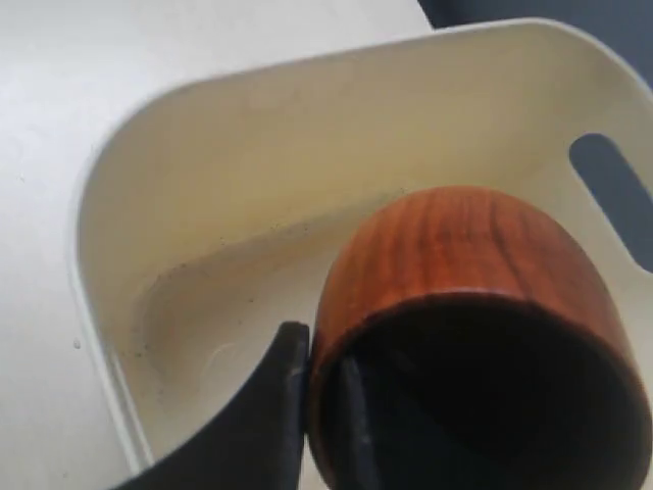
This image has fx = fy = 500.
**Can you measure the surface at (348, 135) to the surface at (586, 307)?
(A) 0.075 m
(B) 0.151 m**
B

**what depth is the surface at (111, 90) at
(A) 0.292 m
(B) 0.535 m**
A

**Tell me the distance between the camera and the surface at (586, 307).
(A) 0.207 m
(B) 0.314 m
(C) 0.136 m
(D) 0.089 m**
D

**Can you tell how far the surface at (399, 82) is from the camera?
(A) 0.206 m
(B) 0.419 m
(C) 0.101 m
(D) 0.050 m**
A

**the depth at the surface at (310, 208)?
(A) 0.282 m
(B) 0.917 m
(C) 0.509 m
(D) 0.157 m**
A

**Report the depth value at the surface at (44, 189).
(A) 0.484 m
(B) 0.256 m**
B

